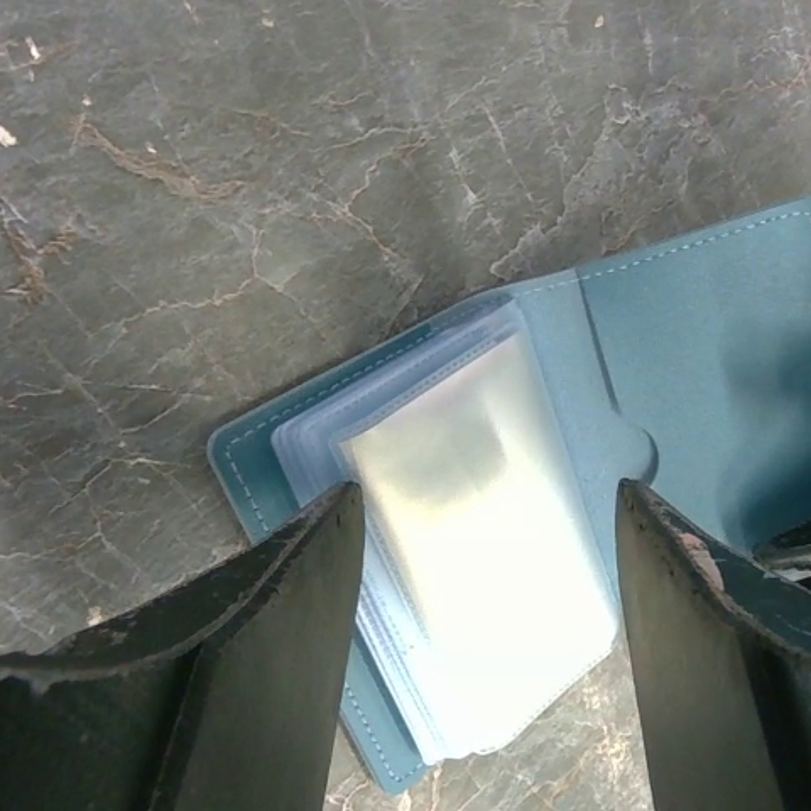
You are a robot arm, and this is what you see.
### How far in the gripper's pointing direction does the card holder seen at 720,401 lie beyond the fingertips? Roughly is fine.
0.04 meters

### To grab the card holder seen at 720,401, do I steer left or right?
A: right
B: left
A

